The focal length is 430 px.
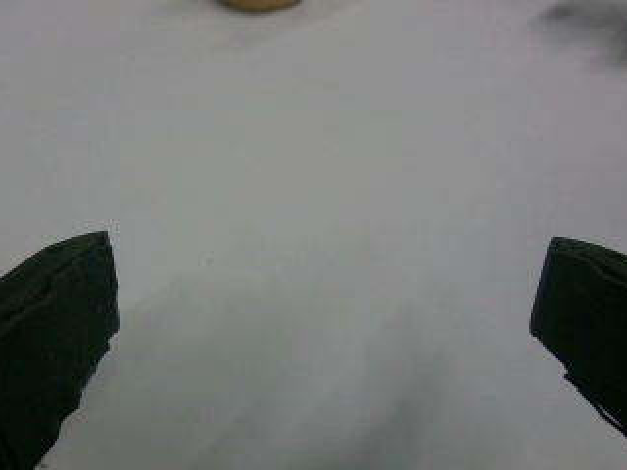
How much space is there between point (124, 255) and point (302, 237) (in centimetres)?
7.3

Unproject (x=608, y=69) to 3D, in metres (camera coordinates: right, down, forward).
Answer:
(0.223, -0.126, 0.338)

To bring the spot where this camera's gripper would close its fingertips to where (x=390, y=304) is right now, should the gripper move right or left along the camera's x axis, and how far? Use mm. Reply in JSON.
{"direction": "right", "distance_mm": 27}

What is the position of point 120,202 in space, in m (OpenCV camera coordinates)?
(-0.086, -0.014, 0.183)

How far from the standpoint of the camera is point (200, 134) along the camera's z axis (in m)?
0.224

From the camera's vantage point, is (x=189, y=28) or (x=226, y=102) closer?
(x=226, y=102)

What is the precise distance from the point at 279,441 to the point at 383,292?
69mm

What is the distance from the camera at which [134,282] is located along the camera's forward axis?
15.6cm

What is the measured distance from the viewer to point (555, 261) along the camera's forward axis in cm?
8.5

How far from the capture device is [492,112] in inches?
10.82

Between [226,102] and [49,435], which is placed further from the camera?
[226,102]

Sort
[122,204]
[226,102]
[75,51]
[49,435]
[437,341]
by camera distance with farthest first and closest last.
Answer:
[75,51] > [226,102] > [122,204] > [437,341] > [49,435]

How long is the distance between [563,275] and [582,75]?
0.312m

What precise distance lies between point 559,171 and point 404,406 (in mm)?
170

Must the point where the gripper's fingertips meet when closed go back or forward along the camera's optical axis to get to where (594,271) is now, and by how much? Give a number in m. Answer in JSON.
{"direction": "back", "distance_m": 0.035}

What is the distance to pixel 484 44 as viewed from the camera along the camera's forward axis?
34.5cm

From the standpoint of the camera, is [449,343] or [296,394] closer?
[296,394]

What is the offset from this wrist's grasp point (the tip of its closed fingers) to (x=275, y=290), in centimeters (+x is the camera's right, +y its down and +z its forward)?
(-1.7, 1.9, 5.1)

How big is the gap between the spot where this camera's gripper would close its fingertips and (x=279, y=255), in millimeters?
65

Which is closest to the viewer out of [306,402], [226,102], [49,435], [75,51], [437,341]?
[49,435]

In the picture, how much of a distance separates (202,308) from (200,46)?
21.3cm

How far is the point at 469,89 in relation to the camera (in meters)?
0.291

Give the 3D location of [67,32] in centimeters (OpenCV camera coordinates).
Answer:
(-17.2, -14.2, 28.4)

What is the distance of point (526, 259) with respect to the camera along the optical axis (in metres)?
0.192

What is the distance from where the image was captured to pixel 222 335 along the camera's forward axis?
0.147m

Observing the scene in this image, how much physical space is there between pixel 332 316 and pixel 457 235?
7.5cm

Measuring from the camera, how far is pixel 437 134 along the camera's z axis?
9.86 inches
